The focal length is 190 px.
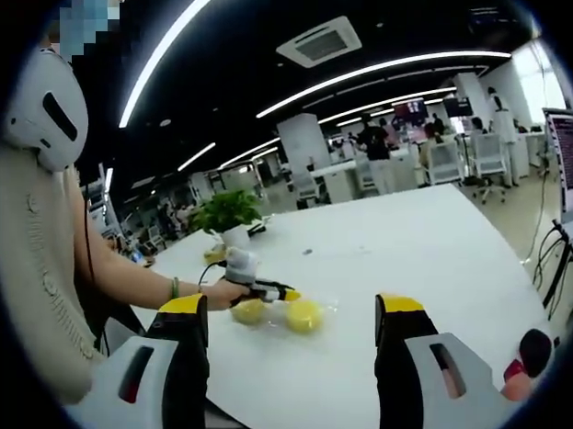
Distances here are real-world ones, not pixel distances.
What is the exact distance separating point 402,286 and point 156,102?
3421 mm

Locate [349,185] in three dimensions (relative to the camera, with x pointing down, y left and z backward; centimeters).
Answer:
(-50.8, -107.9, -321.8)

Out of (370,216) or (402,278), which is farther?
(370,216)

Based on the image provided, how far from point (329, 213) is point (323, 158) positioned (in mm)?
4742

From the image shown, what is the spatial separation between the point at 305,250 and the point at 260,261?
0.196 meters

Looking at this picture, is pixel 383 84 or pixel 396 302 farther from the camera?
pixel 383 84

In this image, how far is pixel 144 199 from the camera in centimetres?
476.1

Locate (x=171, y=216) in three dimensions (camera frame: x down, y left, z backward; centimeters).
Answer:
(6.1, 337.1, -500.5)

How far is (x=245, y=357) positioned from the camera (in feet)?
1.069

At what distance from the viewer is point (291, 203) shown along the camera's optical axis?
4920mm

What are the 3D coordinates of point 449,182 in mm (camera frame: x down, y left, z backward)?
(-405, -2067, -1809)

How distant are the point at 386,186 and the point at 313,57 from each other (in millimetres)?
2195

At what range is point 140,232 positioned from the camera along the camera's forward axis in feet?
14.458

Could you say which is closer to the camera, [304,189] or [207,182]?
[304,189]

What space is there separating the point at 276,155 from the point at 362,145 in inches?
128.90

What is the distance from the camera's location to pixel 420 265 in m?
0.401

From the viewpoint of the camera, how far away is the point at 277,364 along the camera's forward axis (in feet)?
0.963

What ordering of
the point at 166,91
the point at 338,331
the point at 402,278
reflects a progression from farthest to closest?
the point at 166,91
the point at 402,278
the point at 338,331

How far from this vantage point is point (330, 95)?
4.643 metres

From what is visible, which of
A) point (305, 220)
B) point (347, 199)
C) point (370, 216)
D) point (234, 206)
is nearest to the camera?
point (370, 216)

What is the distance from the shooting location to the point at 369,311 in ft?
1.142

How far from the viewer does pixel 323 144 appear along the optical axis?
5.451 metres

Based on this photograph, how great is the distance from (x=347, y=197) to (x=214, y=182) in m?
3.868
